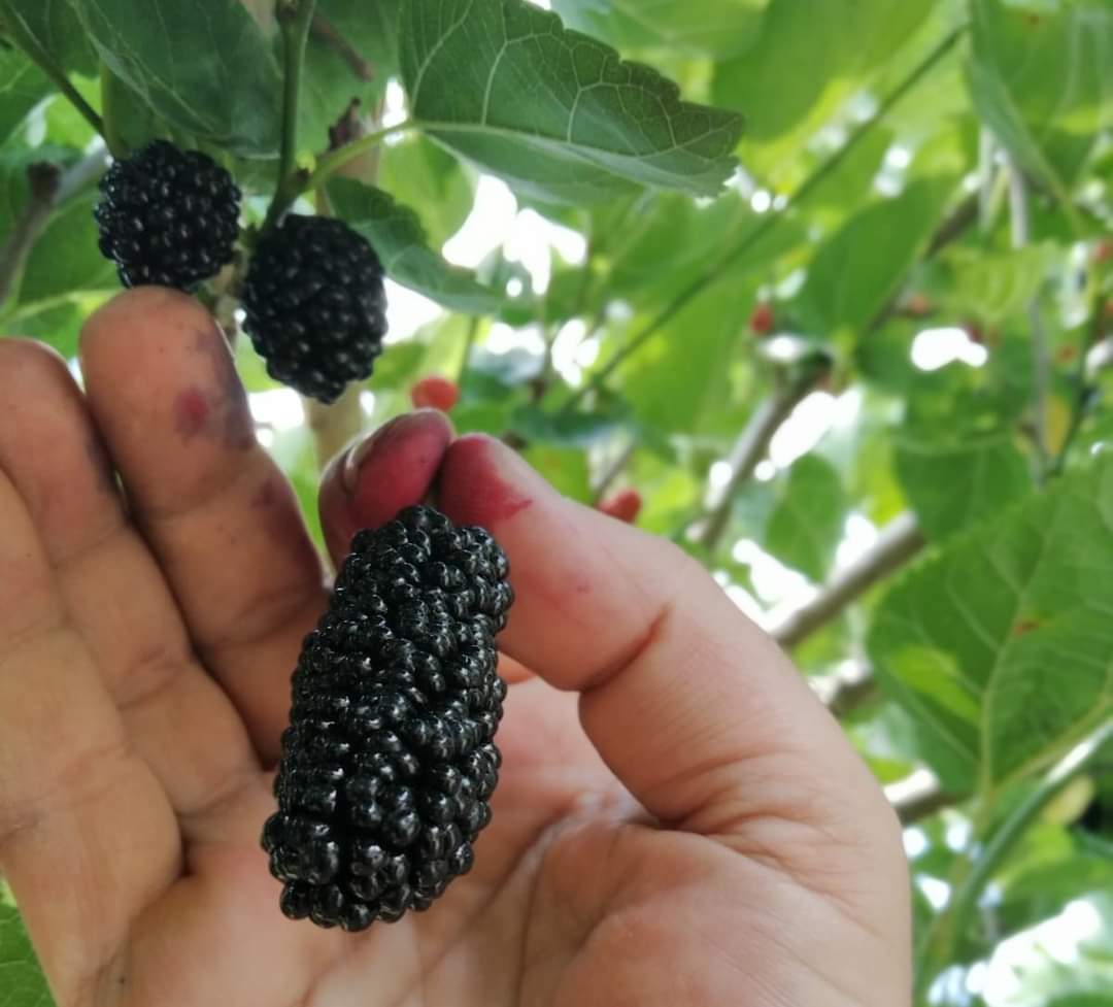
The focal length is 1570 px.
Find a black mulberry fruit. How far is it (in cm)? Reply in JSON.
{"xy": [393, 727], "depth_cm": 17.1}
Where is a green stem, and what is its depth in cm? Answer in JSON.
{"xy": [771, 219], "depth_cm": 28.7}
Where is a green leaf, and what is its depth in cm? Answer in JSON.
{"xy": [408, 247], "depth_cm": 20.7}
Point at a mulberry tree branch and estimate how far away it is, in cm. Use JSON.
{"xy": [853, 579], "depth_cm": 36.4}
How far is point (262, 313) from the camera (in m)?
0.201
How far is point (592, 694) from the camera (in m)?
0.208
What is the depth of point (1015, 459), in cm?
33.8
